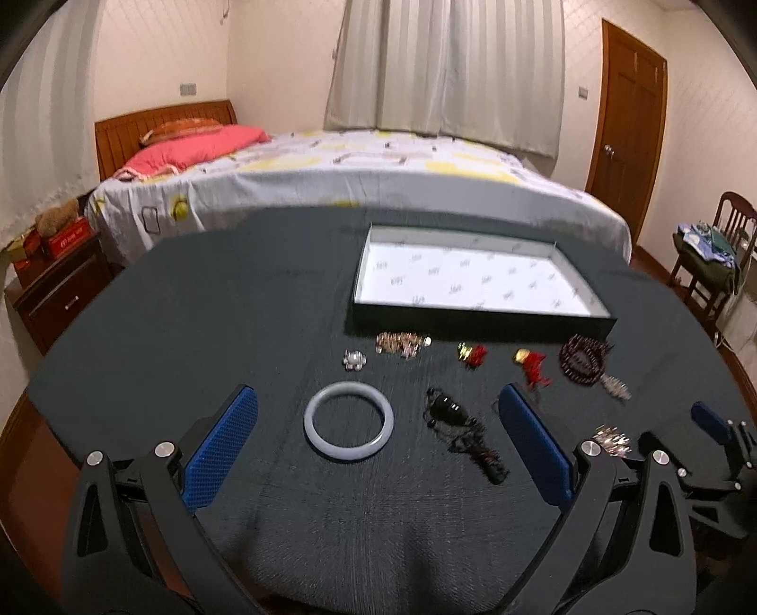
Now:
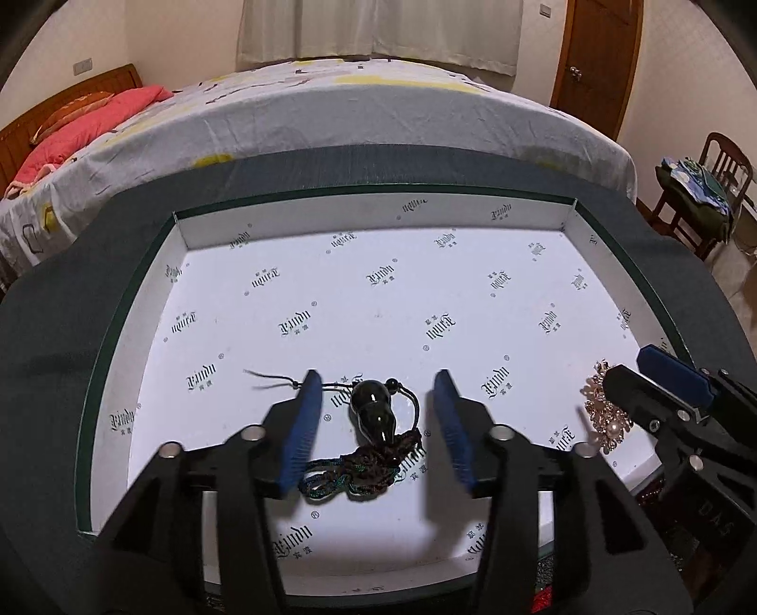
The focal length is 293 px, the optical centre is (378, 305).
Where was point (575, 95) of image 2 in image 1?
[609, 172]
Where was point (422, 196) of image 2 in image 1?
[482, 237]
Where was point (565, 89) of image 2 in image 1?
[600, 167]
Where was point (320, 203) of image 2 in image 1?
[439, 233]
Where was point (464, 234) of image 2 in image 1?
[498, 255]
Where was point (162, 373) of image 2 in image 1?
[374, 278]
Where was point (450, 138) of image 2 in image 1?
[497, 212]
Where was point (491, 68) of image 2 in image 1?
[537, 150]
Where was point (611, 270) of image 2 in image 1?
[569, 272]
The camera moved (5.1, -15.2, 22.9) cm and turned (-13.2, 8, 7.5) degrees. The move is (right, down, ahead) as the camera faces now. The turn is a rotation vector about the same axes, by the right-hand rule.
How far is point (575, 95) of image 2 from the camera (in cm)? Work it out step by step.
Match in image 1: (609, 172)
Lens distortion: too large to triangulate
Estimated depth ≈ 132.8 cm
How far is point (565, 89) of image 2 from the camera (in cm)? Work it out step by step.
Match in image 1: (600, 167)
Lens distortion: too large to triangulate
Estimated depth ≈ 130.6 cm
